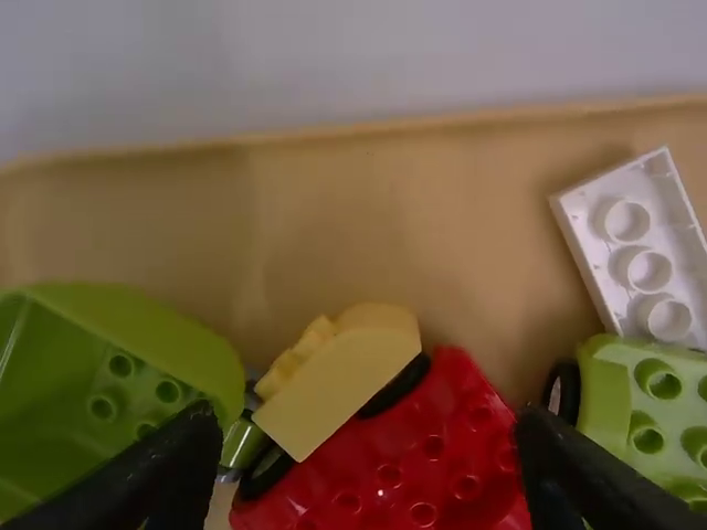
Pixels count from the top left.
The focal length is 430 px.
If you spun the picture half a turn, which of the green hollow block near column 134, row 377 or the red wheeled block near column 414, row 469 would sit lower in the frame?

the green hollow block

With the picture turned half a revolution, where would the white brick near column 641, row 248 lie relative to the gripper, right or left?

left

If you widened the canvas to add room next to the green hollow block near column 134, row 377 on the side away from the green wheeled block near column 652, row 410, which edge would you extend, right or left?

left

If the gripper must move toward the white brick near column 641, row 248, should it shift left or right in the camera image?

right

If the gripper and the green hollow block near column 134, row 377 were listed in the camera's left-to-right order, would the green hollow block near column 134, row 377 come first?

yes

